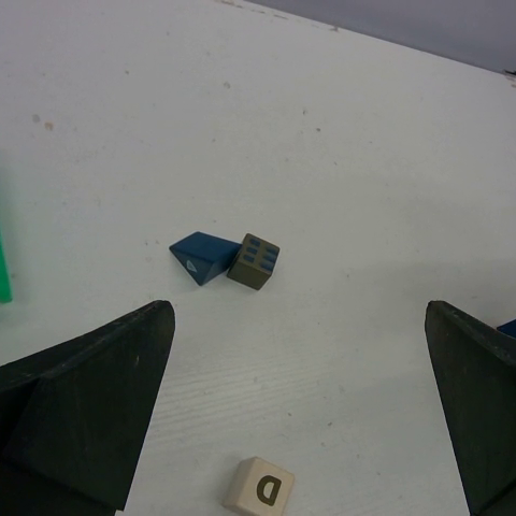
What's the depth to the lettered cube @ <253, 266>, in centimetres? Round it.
32
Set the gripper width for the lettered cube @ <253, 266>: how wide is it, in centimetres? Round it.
3
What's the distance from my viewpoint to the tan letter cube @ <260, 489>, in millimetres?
249
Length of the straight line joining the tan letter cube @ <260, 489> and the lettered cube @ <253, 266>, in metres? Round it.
0.15
